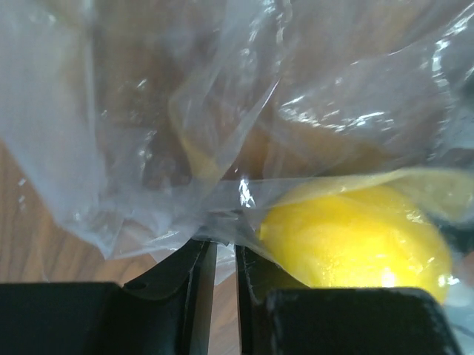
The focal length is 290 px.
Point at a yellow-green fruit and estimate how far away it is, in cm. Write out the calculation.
Position in the image: (361, 238)
Opposite edges: (261, 225), (448, 248)
Apparent span = √((448 − 261)² + (248 − 225)²) = 188 px
Real span ≈ 8.4 cm
Depth = focal length × real span ÷ apparent span = 290 × 8.4 ÷ 188 = 13.0 cm
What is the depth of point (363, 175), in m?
0.126
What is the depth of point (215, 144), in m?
0.110
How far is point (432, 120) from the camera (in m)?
0.119
